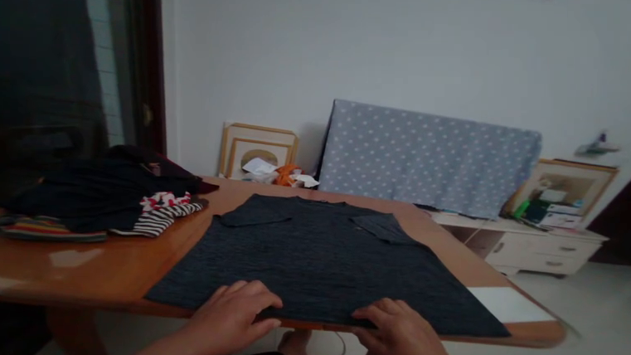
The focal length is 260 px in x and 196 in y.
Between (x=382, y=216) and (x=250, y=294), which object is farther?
(x=382, y=216)

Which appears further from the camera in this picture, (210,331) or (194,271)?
(194,271)

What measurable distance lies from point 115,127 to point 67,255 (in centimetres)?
133.0

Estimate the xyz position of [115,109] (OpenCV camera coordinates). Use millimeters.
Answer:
(-1080, -480, 1458)

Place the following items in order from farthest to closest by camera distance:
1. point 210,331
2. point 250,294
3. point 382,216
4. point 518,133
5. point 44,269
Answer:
1. point 518,133
2. point 382,216
3. point 44,269
4. point 250,294
5. point 210,331

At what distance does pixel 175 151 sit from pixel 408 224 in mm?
1575

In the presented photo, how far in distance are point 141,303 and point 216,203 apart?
1.515 ft

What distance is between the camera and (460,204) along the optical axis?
1873 millimetres

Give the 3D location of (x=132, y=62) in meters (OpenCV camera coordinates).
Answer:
(-0.872, -0.715, 1.331)

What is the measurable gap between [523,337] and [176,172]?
898 mm

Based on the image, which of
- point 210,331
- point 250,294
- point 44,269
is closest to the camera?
point 210,331

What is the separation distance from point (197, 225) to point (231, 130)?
1.316 m

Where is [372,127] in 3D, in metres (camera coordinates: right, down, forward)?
(0.317, -0.365, 1.577)

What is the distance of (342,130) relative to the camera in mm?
1557

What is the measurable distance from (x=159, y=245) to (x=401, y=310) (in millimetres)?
474

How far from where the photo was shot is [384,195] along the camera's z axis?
1756 millimetres

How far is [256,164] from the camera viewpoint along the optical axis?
1.769 m

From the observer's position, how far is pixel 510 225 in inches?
72.01

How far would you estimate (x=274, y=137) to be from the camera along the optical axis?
183.5 centimetres

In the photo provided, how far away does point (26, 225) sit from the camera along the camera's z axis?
48.4 cm

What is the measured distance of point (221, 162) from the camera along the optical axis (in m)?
1.851

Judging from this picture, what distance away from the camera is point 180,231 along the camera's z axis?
0.577 m
